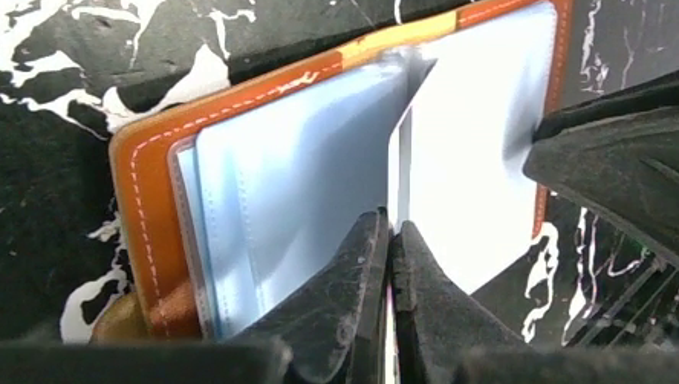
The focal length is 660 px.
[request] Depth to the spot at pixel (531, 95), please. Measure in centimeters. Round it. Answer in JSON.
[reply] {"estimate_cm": 21}
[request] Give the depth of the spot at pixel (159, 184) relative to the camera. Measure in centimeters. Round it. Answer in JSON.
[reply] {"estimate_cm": 14}
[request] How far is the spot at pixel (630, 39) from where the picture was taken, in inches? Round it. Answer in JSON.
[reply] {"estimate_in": 10}
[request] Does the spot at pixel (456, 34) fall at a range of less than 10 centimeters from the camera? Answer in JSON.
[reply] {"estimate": false}
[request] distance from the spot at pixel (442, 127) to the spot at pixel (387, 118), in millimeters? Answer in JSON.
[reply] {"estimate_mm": 22}
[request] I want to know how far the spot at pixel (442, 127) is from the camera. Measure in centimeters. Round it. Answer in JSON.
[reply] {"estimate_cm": 19}
